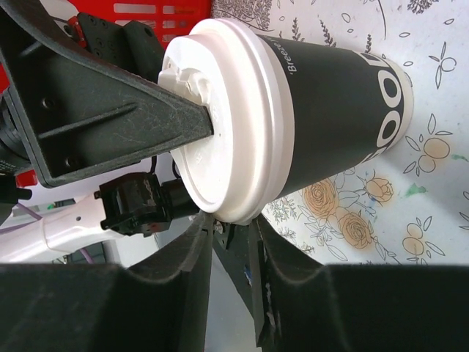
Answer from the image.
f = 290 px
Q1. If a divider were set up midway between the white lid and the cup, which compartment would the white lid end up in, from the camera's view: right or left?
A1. Left

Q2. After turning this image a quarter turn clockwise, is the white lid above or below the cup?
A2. Above

